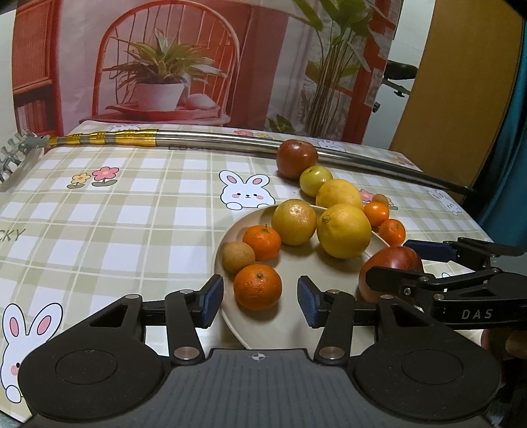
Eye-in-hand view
Pick the bigger one in real life: the small orange at (257, 284) or the lemon at (343, 226). The lemon
To get the small orange at (257, 284) over to the lemon at (343, 226), would it have to go right or left in the image? Right
Ignoring left and right, is the small orange at (257, 284) up or down from the yellow-green fruit at (315, 175) in the picture? Down
Tell me whether the small orange at (257, 284) has to head closer to the camera or farther from the camera to reach the yellow-green fruit at (315, 175). Farther
The yellow-green fruit at (315, 175) is the goal; which way does the lemon at (343, 226) move relative to the camera: farther or closer? Farther
